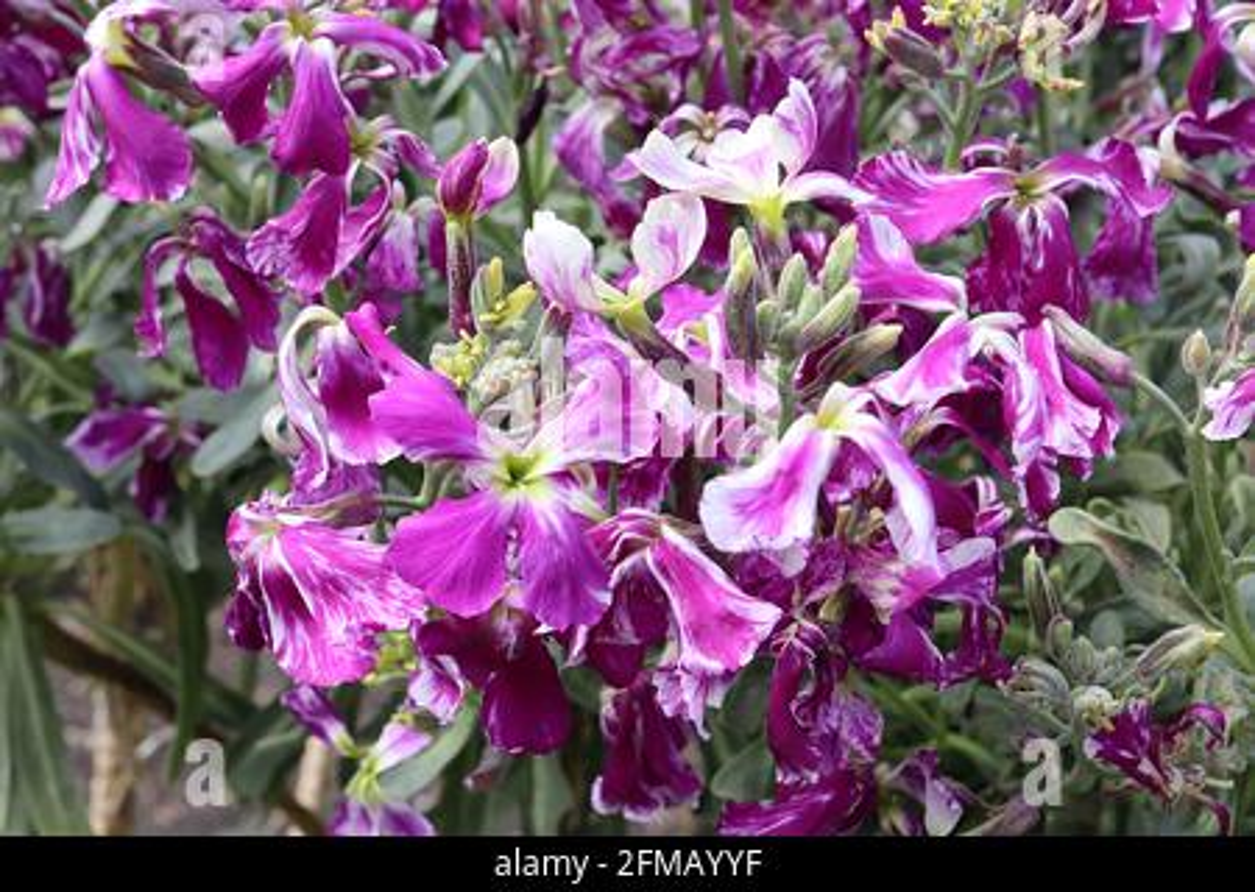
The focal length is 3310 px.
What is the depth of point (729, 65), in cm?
48.8
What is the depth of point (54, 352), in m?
0.598
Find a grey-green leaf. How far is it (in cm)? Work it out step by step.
Pixel: (1130, 564)
Opposite edges: (1058, 511), (1203, 620)
Span in the image = √((1203 − 1058)² + (620 − 511)²) = 181 px
Actual span ≈ 2.4 cm
Distance = focal length × actual span / span in the image = 3310 × 2.4 / 181 = 43.9 cm
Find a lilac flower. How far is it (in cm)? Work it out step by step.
Pixel: (503, 497)
Opposite edges: (386, 344), (595, 620)
Span in the image = √((595 − 386)² + (620 − 344)²) = 346 px
Actual span ≈ 4.0 cm
Distance = focal length × actual span / span in the image = 3310 × 4.0 / 346 = 38.3 cm
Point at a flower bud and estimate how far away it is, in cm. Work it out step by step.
Pixel: (1091, 349)
Opposite edges: (1044, 310), (1130, 383)
Span in the image = √((1130 − 1044)² + (383 − 310)²) = 113 px
Actual span ≈ 1.4 cm
Distance = focal length × actual span / span in the image = 3310 × 1.4 / 113 = 41.0 cm
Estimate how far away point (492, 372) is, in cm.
39.2
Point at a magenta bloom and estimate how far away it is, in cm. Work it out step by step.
Pixel: (1030, 224)
Opposite edges: (863, 204), (1150, 241)
Span in the image = √((1150 − 863)² + (241 − 204)²) = 289 px
Actual span ≈ 3.8 cm
Distance = focal length × actual span / span in the image = 3310 × 3.8 / 289 = 43.5 cm
